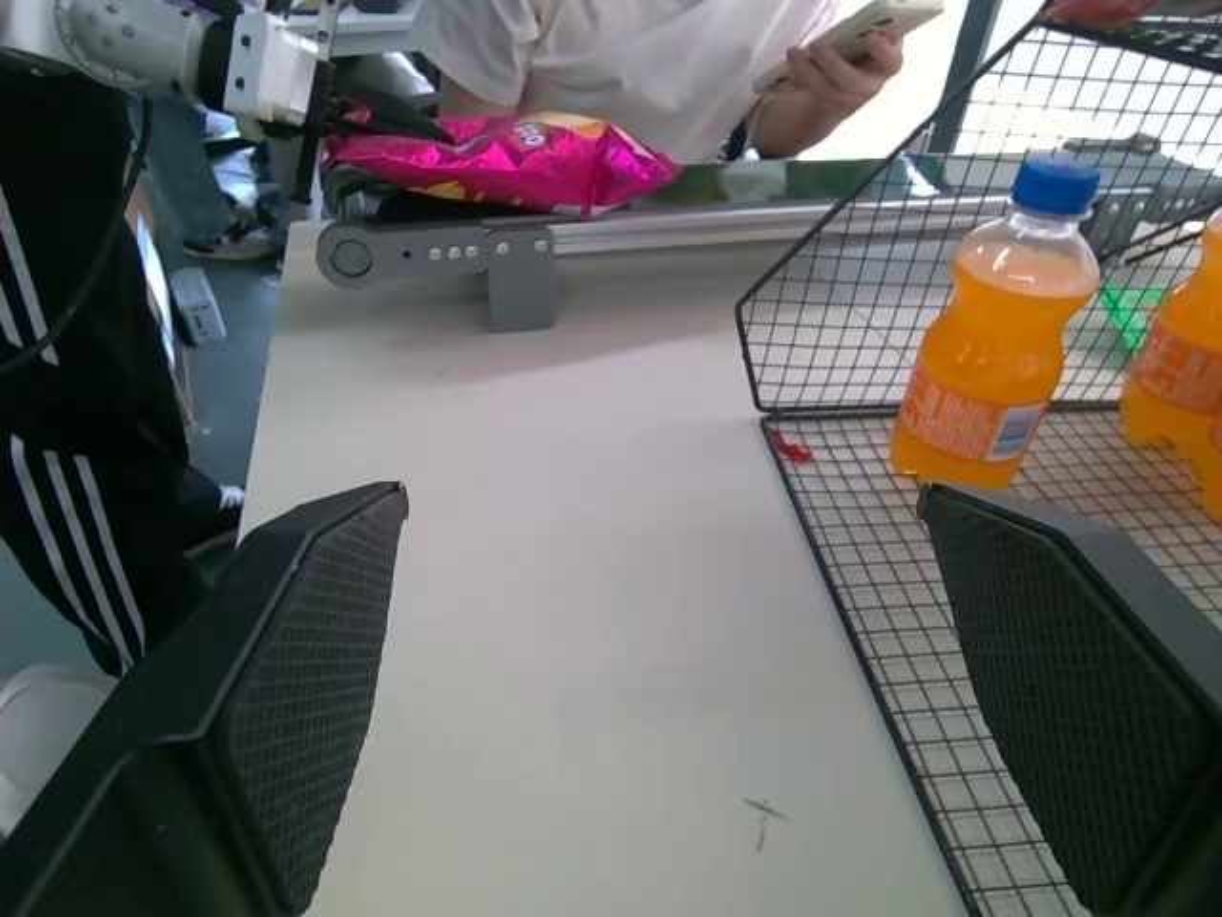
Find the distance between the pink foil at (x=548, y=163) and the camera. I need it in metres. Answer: 0.447 metres
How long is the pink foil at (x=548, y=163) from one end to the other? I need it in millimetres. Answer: 214 millimetres
